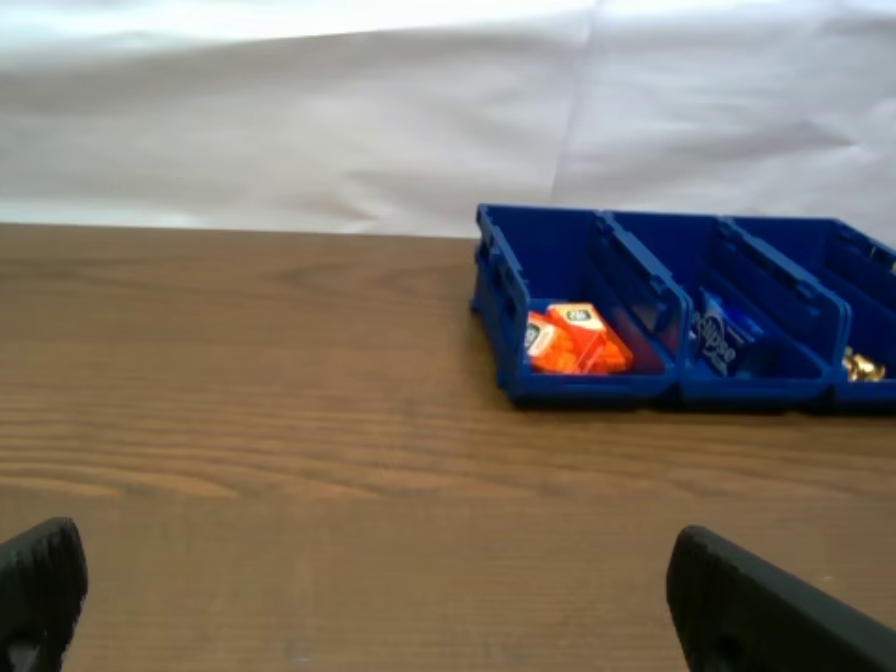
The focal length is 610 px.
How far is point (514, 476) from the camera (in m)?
0.334
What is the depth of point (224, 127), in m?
0.540
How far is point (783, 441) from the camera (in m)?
0.371
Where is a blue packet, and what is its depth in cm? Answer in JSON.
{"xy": [732, 344], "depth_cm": 40.0}
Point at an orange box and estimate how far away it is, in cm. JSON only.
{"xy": [577, 318], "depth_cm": 40.1}
